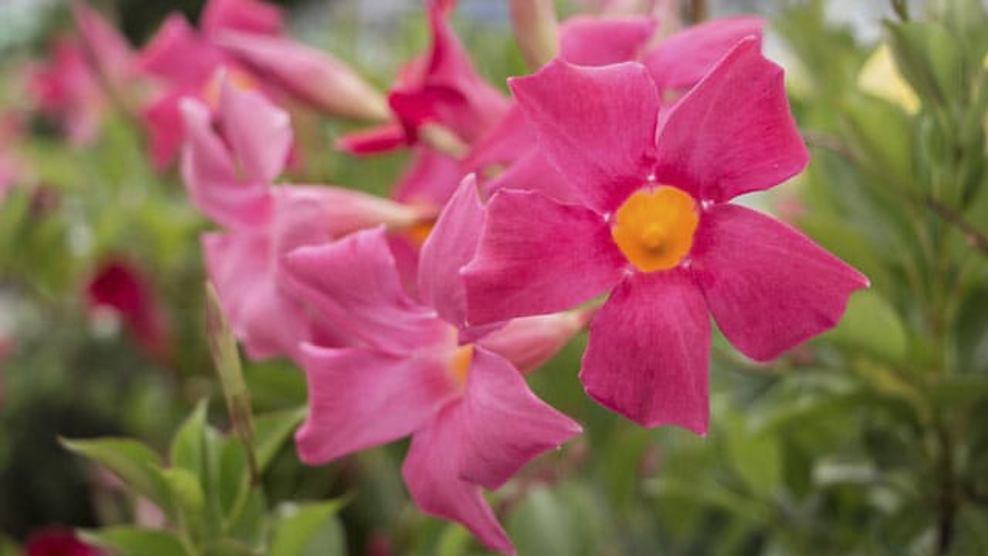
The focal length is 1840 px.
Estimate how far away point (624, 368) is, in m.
0.32
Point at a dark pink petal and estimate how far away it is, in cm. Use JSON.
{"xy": [768, 281], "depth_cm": 31.7}
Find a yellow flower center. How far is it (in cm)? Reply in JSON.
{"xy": [655, 227], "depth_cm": 33.7}
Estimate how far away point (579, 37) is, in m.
0.37
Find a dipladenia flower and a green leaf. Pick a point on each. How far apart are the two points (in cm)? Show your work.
Dipladenia flower: at (658, 230), depth ≈ 33.6 cm
Green leaf: at (230, 374), depth ≈ 36.9 cm
Difference across the image ≈ 8.8 cm
Depth difference = 36.9 − 33.6 = 3.3 cm
Total distance = √(difference across the image² + depth difference²) = √(8.8² + 3.3²) = 9.4 cm
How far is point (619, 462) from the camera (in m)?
0.54
